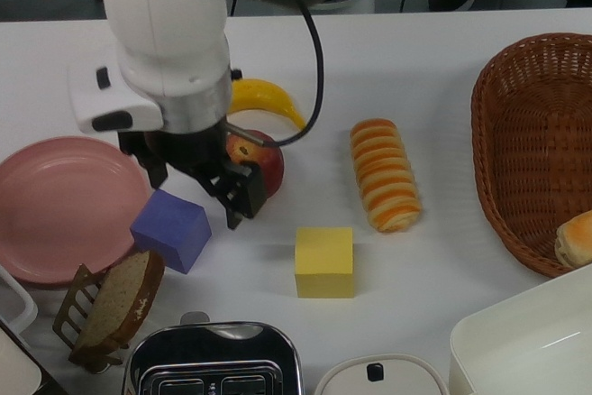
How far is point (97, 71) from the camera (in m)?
0.64
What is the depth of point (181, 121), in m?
0.65
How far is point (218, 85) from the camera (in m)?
0.64
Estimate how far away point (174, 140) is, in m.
0.68
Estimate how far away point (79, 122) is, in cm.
63.3
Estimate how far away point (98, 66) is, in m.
0.65
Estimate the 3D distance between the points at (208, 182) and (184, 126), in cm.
10.5
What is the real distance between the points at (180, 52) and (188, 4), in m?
0.04
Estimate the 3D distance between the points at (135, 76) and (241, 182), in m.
0.15
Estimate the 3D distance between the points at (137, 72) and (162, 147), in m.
0.10
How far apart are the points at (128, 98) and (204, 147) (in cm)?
8.7
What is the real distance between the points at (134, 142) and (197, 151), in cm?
12.7
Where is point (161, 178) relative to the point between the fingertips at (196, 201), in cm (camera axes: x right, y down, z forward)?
-3.6, -2.4, 0.0
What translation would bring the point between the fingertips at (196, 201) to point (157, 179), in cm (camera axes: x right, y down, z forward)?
-3.9, -2.2, -0.9
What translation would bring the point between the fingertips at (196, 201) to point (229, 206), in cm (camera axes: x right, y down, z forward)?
4.4, 1.3, -5.3
